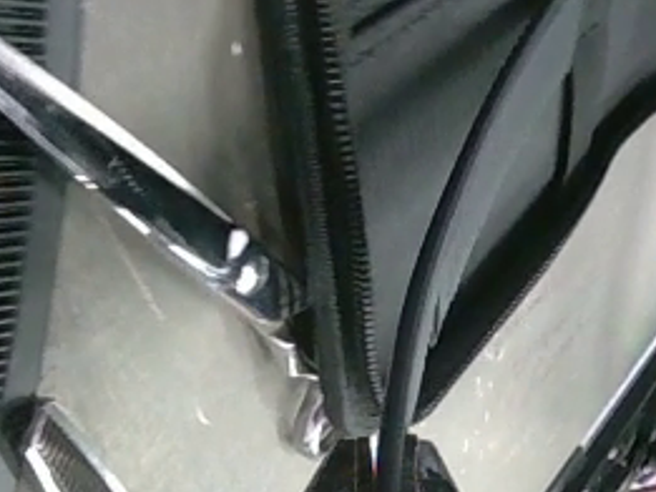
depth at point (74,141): 12.5 cm
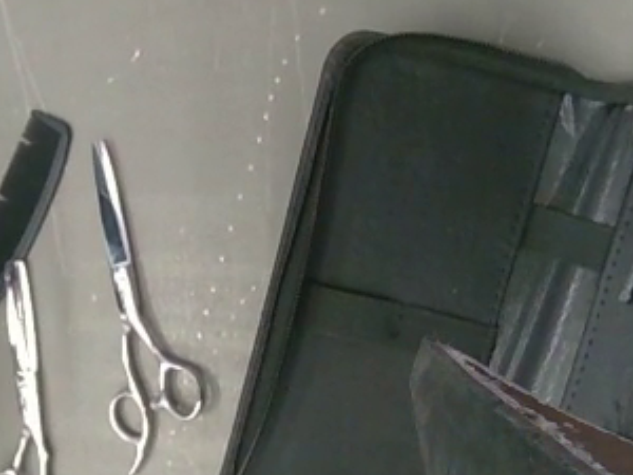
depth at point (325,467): 35.3 cm
